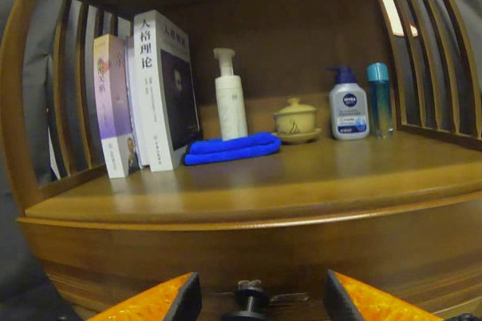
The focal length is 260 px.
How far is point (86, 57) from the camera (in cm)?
32.3
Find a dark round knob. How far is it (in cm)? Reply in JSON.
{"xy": [248, 320], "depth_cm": 14.4}
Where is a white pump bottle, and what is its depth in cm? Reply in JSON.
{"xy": [231, 100], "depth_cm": 39.2}
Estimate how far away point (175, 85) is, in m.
0.367
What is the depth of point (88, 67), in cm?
32.5
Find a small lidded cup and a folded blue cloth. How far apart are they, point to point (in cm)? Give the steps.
Small lidded cup: at (297, 120), depth ≈ 40.3 cm
Folded blue cloth: at (233, 148), depth ≈ 35.8 cm
Difference in the image plane ≈ 11.0 cm
Depth difference = 40.3 − 35.8 = 4.5 cm
Distance = √(difference in the image plane² + depth difference²) = √(11.0² + 4.5²) = 11.9 cm
